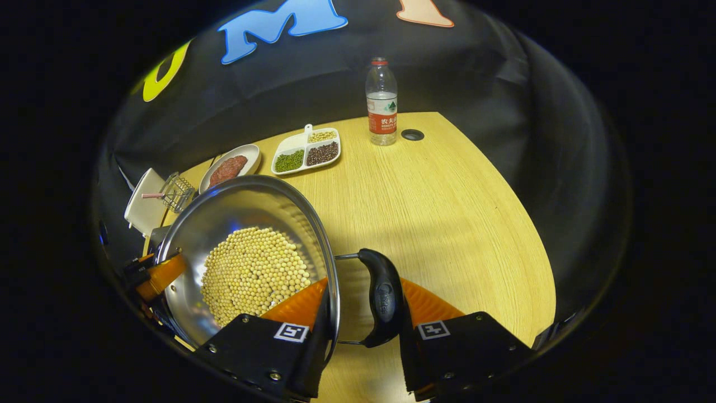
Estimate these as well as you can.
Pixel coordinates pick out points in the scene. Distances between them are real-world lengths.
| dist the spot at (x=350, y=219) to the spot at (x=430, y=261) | 13.6cm |
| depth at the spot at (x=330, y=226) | 26.9cm |
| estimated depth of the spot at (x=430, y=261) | 21.4cm |
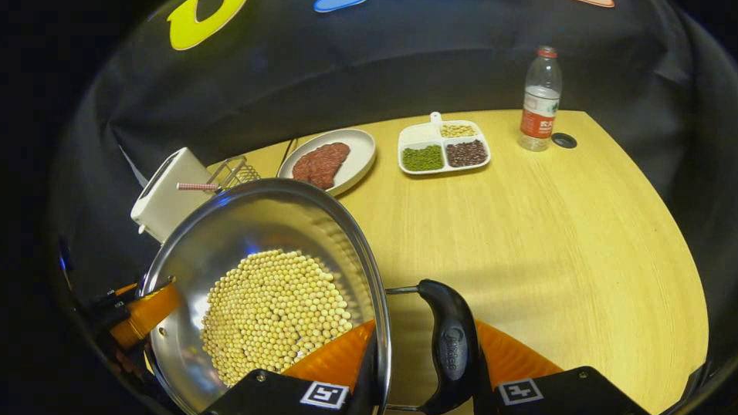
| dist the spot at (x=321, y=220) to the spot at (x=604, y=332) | 33.1cm |
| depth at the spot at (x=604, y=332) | 14.7cm |
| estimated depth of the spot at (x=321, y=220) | 18.4cm |
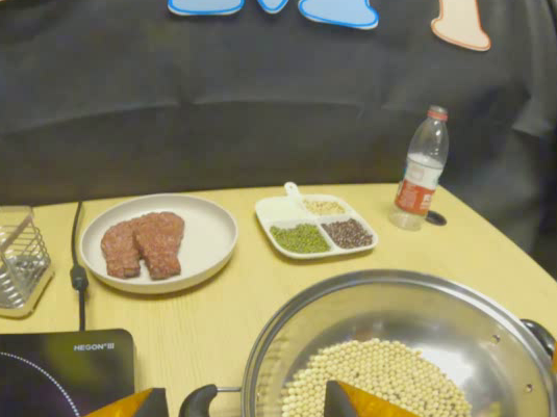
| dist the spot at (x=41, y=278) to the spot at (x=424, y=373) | 44.6cm |
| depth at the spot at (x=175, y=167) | 55.4cm |
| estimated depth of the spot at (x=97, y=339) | 22.8cm |
